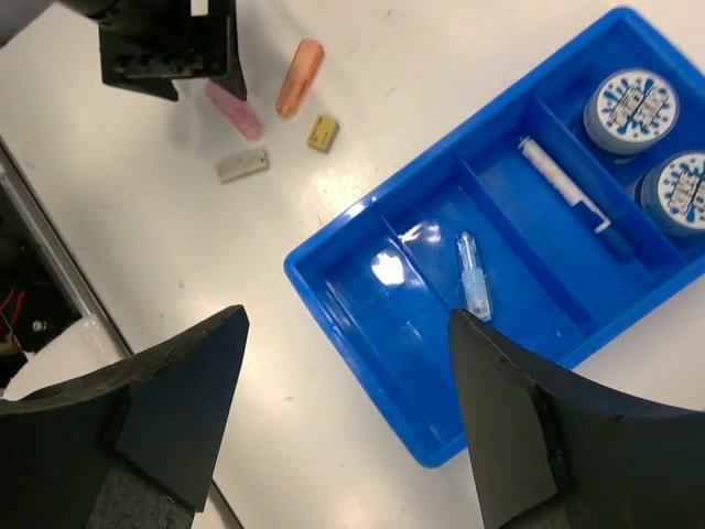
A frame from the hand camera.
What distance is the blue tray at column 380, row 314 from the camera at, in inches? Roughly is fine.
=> ~16 in.
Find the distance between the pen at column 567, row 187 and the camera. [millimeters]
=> ~387 mm.
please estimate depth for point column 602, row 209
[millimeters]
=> ~382 mm.
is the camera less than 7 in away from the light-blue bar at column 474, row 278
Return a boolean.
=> False
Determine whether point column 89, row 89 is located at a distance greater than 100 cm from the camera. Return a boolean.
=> False
